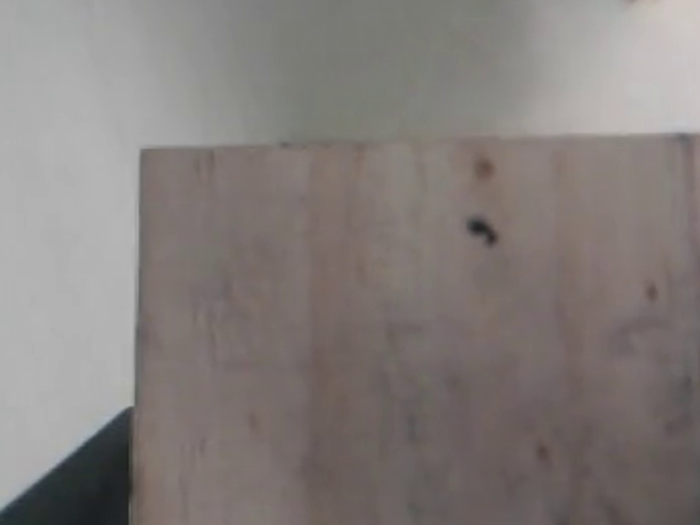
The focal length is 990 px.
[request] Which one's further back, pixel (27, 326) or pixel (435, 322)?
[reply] pixel (27, 326)
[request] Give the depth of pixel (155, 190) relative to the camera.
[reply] 9.8 centimetres
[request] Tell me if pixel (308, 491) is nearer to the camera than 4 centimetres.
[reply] no
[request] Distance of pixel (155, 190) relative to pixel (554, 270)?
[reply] 3.9 centimetres
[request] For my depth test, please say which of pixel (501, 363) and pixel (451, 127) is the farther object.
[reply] pixel (451, 127)
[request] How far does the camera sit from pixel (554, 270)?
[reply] 9.2 centimetres
